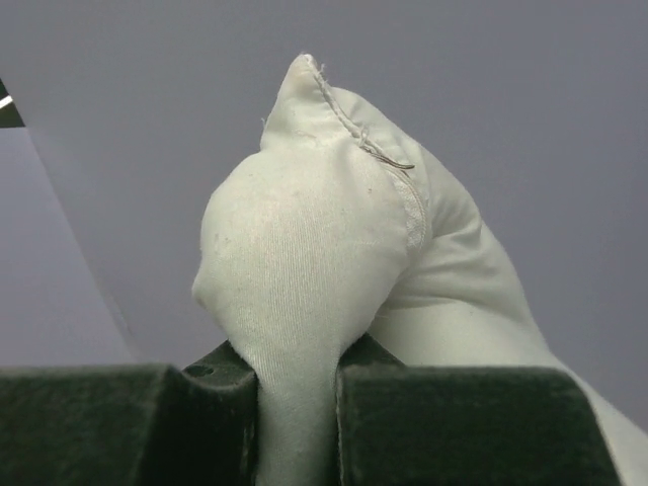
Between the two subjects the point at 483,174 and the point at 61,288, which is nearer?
the point at 483,174

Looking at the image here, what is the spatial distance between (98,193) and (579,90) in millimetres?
814

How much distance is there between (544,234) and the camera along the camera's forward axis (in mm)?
515

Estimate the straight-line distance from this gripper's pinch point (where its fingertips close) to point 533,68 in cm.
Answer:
45.3

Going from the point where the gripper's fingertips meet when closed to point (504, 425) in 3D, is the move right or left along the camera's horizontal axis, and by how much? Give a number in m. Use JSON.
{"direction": "right", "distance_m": 0.021}

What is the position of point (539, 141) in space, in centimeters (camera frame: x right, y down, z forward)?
(26.0, -12.6, 48.1)

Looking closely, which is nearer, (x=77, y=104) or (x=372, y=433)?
(x=372, y=433)

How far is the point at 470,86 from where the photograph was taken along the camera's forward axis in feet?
1.589

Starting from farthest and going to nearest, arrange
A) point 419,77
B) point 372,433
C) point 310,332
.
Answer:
point 419,77
point 310,332
point 372,433

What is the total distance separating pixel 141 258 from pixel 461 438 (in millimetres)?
875

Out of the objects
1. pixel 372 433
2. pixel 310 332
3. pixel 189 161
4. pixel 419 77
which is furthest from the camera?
pixel 189 161

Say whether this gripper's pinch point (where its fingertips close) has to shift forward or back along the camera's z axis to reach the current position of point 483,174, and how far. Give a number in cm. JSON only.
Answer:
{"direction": "forward", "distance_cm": 36.7}

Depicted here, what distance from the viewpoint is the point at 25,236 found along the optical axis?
76.2 centimetres

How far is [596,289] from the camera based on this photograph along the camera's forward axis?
0.511 m

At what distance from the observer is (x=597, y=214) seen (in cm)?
48.4

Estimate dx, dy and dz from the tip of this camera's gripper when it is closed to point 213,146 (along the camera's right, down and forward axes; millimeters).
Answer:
(-175, -177, 492)

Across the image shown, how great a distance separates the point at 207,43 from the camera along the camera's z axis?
1.903 feet

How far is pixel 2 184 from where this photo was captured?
73.5cm

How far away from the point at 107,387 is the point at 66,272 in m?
0.942

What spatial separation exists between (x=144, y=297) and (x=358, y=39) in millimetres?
673

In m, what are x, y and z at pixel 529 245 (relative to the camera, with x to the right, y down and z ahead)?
(0.270, 0.001, 0.526)

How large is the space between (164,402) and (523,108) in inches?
21.19

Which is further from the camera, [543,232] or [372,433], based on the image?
[543,232]

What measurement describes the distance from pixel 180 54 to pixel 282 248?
24.78 inches

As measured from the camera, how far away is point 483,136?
500 millimetres

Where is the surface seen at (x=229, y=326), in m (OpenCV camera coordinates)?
(-0.021, 0.018, 0.085)

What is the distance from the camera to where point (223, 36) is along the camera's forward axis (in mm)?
568
